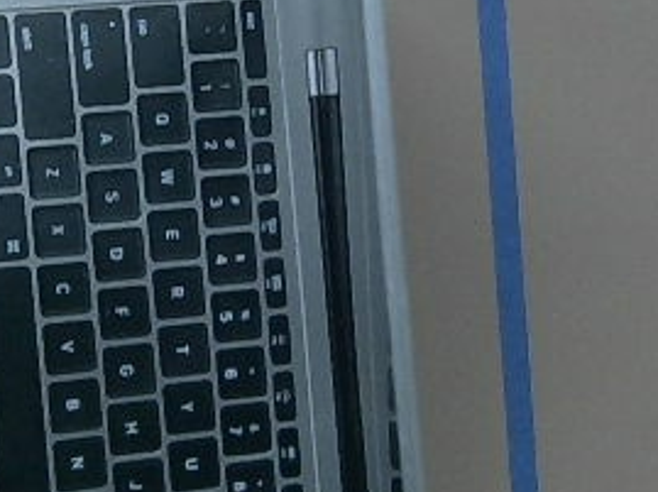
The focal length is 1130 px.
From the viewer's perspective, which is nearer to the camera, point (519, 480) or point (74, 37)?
point (74, 37)

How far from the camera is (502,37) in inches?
16.09

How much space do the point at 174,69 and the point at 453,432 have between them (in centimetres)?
16.1

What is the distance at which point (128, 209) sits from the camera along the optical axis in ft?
1.21

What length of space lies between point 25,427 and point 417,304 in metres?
0.14

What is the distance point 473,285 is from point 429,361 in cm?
3.1

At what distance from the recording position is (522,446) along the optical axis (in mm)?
414

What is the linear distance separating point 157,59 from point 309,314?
9.9cm

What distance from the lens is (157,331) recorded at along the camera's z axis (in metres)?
0.37

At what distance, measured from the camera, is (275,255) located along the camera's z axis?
0.38 meters

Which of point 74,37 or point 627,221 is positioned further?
point 627,221

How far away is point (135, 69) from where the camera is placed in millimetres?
370

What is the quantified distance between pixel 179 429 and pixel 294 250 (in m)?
0.07

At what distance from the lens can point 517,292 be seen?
0.41m

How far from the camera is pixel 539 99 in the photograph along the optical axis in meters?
0.41

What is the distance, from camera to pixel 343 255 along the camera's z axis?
1.269ft

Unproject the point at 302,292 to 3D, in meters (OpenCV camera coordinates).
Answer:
(-0.009, 0.016, 0.382)

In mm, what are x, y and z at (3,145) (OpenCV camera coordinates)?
(-105, -33, 361)

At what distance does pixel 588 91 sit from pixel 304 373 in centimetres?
14.4

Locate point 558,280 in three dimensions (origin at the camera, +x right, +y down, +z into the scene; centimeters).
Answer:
(8.2, 1.2, 41.5)
